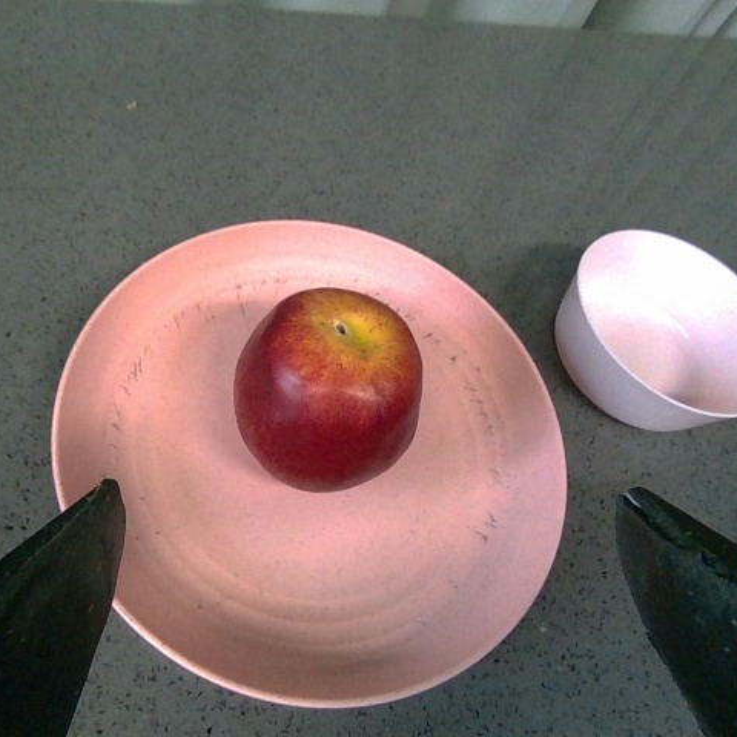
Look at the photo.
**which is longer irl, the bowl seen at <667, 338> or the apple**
the bowl

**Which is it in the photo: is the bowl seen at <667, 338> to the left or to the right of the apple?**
right

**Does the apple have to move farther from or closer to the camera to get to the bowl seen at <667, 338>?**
farther

